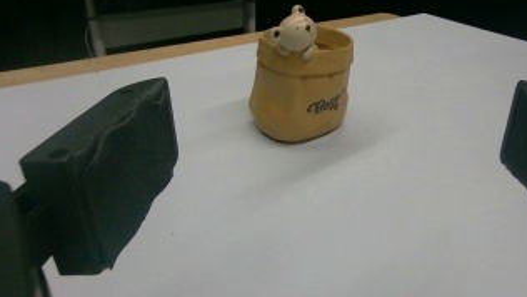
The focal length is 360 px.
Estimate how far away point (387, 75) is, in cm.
44.3
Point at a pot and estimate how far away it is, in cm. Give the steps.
Pixel: (301, 87)
Edges: (292, 142), (310, 18)
Size in the image = √((310 - 292)² + (142 - 18)²) = 125 px
True size ≈ 9.8 cm
Distance from the camera = focal length × true size / size in the image = 360 × 9.8 / 125 = 28.2 cm
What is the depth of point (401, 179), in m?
0.264
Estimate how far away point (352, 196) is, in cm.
24.5
